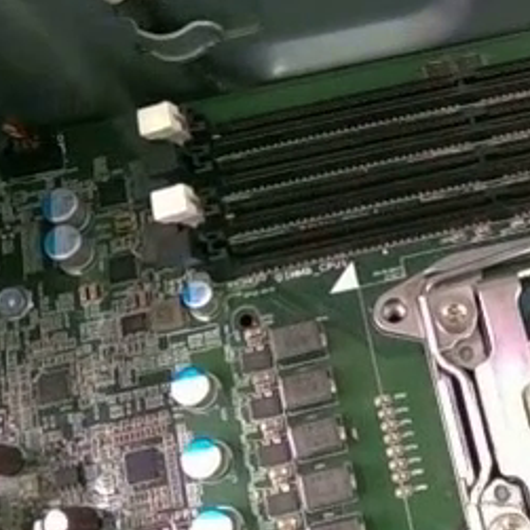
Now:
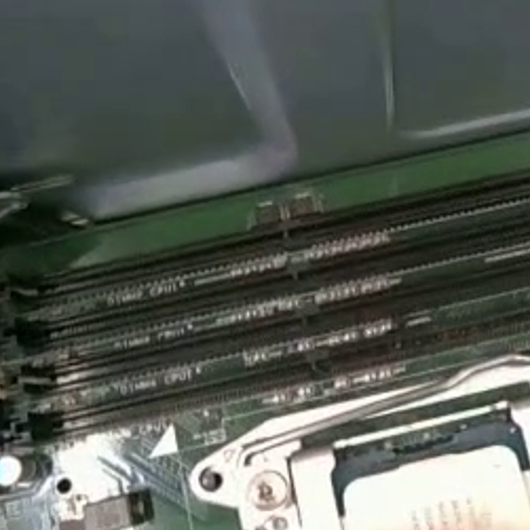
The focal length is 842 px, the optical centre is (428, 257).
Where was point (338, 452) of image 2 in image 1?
[523, 281]
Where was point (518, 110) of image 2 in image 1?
out of view
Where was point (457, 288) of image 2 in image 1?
out of view
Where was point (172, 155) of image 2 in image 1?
out of view
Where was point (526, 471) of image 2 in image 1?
out of view
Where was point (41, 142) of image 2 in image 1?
out of view
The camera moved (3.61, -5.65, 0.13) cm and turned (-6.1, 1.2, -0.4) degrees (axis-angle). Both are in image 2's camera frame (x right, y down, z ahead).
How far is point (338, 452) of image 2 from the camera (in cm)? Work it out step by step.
In image 1: (523, 281)
Lens distortion: small
Without the rotation = (523, 281) rotated by (6.1, -1.2, 0.4) degrees = (506, 192)
Parallax in y = 192 - 452 = -260 px
Pixels from centre = 192 - 257 = -65 px
Depth = (focal length × move down - pixels from centre × move ahead) / parallax = (842 × (-5.65) - (-65) × 0.13) / (-260) = (-4757.3 - (-8.45)) / (-260) = -4748.85 / (-260) = 18.3 cm
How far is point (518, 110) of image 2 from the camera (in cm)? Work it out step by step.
In image 1: out of view, so can't triangulate
Depth ≈ 19.4 cm
